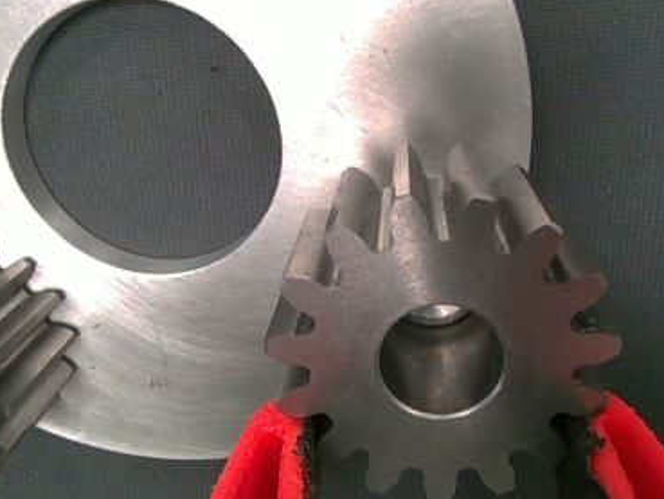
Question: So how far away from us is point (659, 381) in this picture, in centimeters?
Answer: 13.7cm.

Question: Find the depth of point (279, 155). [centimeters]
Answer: It's roughly 12.8cm from the lens.

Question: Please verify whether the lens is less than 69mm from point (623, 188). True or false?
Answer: false

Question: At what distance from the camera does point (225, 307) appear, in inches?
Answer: Maybe 5.3in.

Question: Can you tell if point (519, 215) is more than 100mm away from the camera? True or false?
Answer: false

